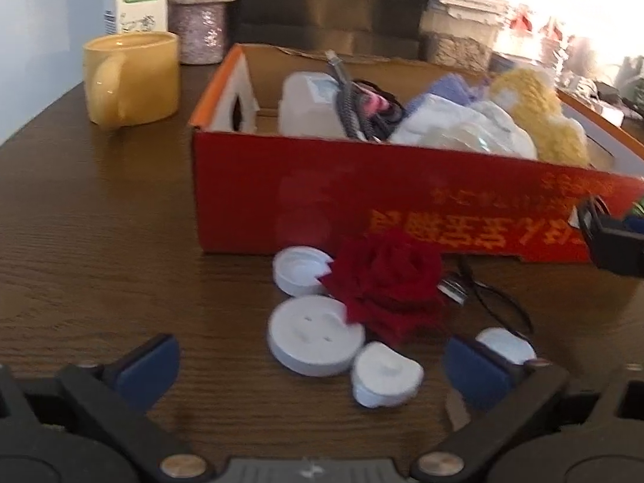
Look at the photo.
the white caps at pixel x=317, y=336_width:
1.6 inches
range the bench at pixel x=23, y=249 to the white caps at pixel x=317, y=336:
7.2 inches
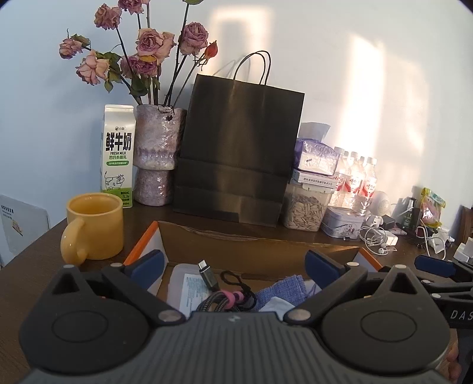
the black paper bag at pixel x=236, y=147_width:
10.1 inches
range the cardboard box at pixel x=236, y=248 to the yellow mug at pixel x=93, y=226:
8.2 inches
